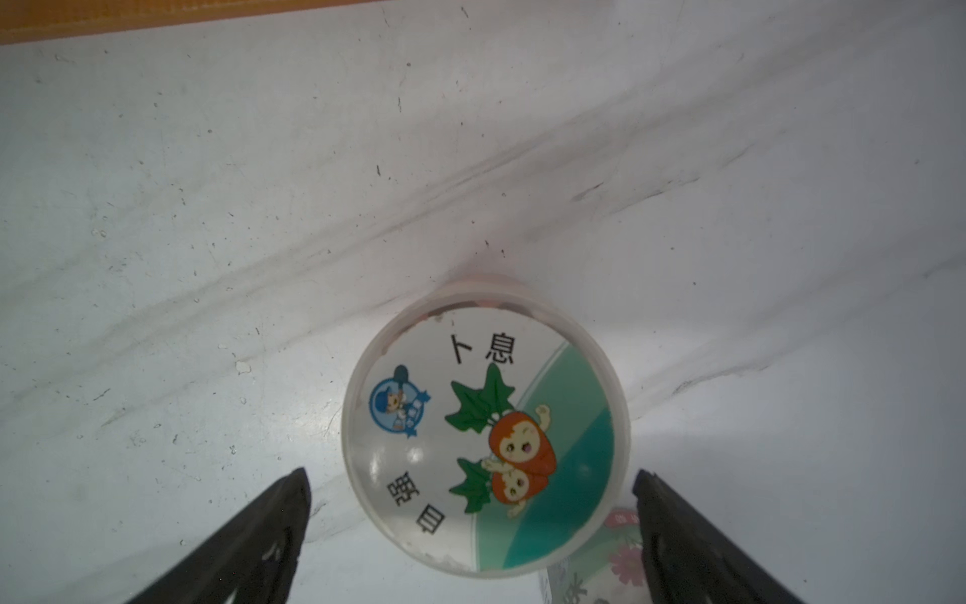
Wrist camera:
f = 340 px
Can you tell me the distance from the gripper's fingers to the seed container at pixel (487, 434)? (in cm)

1.6

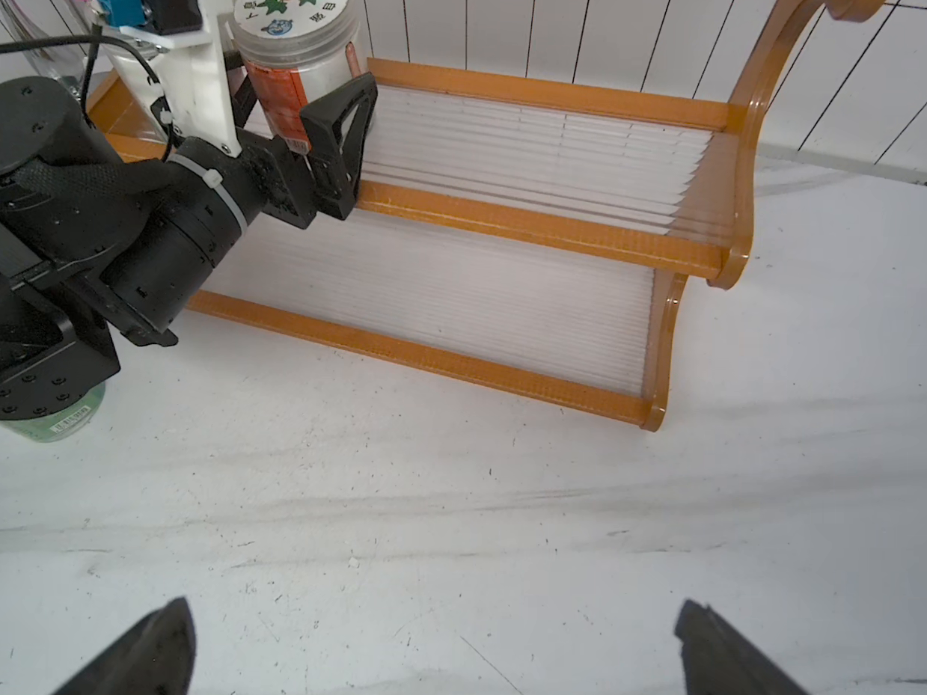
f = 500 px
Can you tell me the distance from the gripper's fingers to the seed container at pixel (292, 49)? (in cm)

31.4

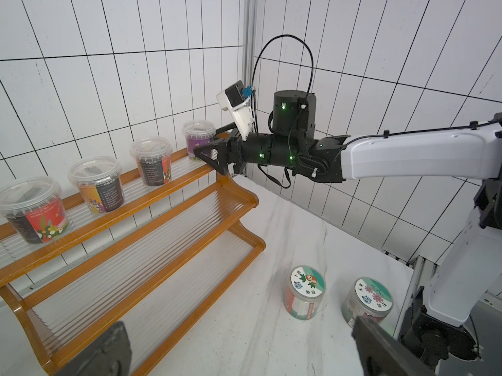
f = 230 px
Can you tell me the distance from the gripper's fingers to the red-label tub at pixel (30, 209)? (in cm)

30.9

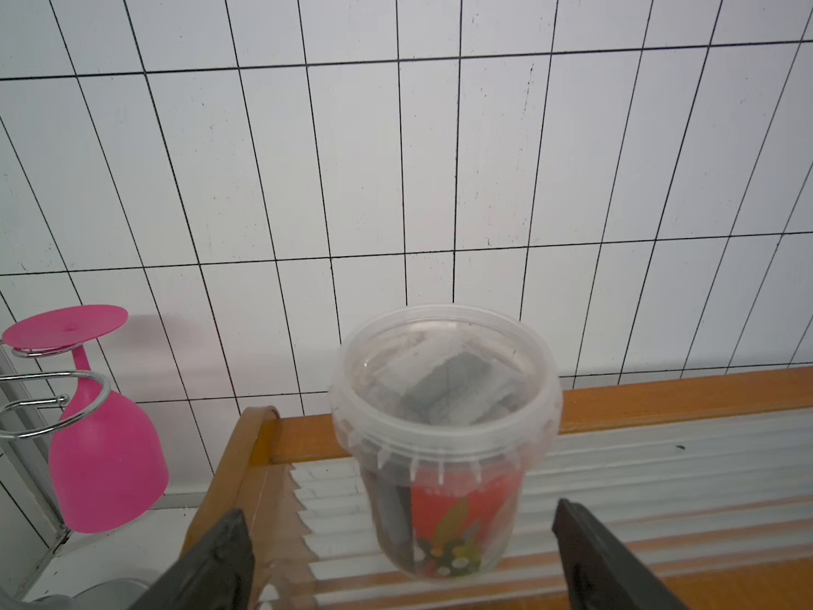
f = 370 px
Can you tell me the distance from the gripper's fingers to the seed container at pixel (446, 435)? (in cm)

2.6

